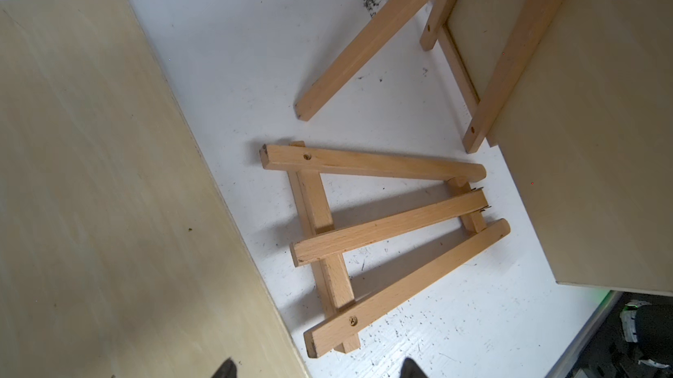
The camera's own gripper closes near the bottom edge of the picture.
Relative to the jaws, the side-to-side position of the small bare wooden easel at (320, 250) is 3 millimetres right.
The axial distance from the jaws to the small bare wooden easel at (320, 250) is 127 millimetres.
